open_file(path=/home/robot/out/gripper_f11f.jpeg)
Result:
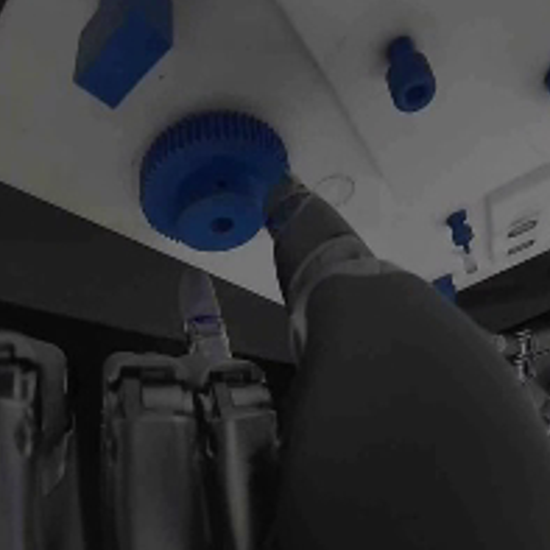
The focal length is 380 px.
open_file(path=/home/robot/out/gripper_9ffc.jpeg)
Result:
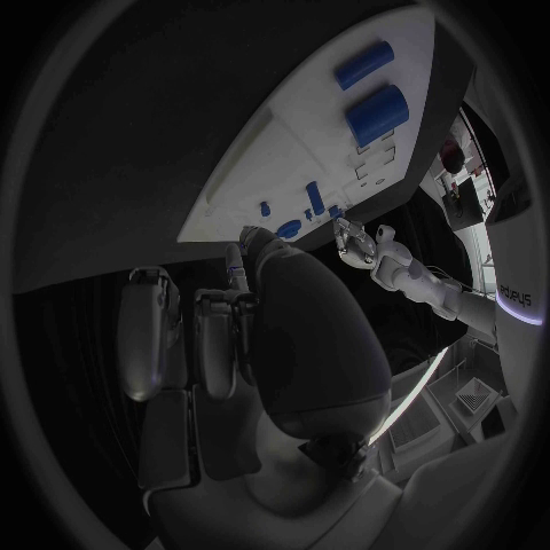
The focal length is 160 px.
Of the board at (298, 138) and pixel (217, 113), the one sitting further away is the board at (298, 138).
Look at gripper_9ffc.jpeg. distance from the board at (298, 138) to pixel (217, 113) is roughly 8.2cm
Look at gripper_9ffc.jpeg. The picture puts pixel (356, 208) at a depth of 41.9cm.
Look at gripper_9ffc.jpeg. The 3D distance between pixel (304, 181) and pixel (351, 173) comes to 11.0cm.
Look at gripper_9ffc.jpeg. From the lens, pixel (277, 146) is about 12.7cm away.
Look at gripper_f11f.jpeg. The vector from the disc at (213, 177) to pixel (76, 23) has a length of 6.1cm.
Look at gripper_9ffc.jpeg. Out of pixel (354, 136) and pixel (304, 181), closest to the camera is pixel (354, 136).
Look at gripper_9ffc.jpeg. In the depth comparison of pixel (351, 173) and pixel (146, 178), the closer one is pixel (146, 178).
